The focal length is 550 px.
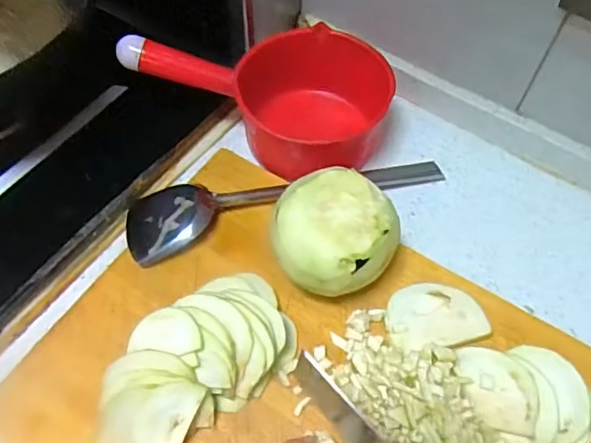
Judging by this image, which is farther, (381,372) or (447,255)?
(447,255)

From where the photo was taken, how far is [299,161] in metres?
0.59

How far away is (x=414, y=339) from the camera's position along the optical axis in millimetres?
487

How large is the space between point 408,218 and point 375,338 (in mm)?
157

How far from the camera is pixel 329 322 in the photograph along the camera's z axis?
0.51m

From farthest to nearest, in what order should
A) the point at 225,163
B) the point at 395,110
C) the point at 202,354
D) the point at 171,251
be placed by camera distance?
1. the point at 395,110
2. the point at 225,163
3. the point at 171,251
4. the point at 202,354

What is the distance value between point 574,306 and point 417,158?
8.86 inches

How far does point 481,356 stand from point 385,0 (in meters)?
0.44

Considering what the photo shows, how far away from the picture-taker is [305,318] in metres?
0.51

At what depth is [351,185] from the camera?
48.0 centimetres

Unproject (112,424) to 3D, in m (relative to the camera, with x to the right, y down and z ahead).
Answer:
(-0.144, 0.161, 0.433)

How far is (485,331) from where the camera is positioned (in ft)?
1.61

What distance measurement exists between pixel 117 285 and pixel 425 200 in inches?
13.22

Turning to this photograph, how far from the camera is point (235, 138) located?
2.072 ft

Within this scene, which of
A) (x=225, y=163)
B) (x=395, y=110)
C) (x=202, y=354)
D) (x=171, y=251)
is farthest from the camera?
(x=395, y=110)

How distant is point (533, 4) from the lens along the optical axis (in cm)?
60.5

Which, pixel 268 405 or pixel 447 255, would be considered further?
pixel 447 255

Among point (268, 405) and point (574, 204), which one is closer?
point (268, 405)

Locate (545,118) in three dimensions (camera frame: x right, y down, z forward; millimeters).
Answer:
(280, -116, 614)

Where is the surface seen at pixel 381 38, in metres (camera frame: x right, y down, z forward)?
(0.111, -0.235, 0.706)

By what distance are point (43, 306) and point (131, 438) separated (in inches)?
6.86

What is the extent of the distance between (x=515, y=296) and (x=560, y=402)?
12.8 centimetres

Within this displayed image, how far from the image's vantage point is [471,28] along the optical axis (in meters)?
0.66
